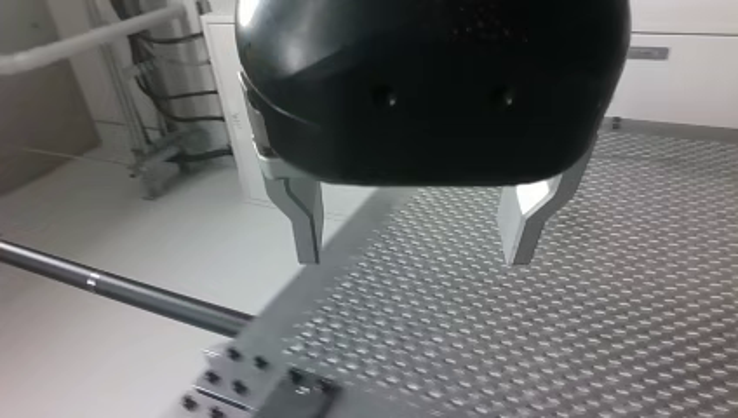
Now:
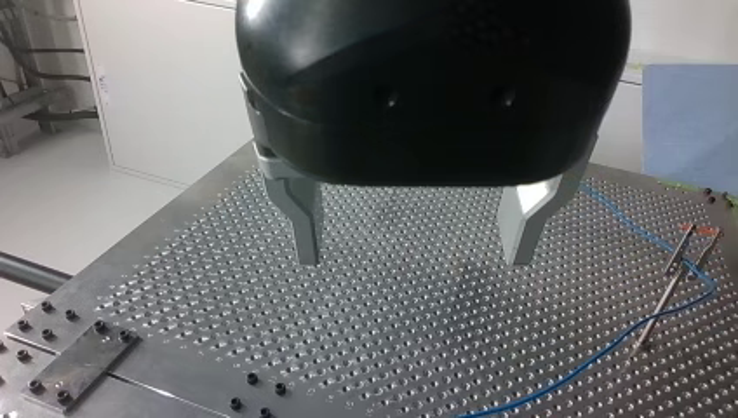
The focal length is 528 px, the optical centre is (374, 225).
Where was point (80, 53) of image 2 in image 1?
[214, 94]
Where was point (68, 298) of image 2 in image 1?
[254, 342]
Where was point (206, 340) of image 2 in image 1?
[415, 388]
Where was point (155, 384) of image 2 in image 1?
out of view
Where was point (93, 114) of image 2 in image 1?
[226, 151]
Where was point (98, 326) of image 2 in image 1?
[293, 375]
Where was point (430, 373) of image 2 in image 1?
out of view
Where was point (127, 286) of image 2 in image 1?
[314, 324]
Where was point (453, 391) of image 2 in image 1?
out of view
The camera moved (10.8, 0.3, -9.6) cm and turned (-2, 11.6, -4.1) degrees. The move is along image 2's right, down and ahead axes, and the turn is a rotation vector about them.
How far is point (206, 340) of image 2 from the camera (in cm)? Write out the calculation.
Match in image 1: (415, 388)
Lens distortion: small
Without the rotation = (415, 388) rotated by (2, -11.6, 4.1) degrees = (297, 368)
Disparity in x = 297 - 206 = 91 px
Pixels from centre = 297 - 374 = -77 px
Depth = (focal length * move right - pixels from centre * move ahead) / disparity = (528 * 10.8 - (-77) * (-9.6)) / 91 = (5702.4 - 739.2) / 91 = 4963.2 / 91 = 54.5 cm
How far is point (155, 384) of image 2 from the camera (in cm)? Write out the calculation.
Match in image 1: out of view, so can't triangulate
Depth ≈ 49.9 cm
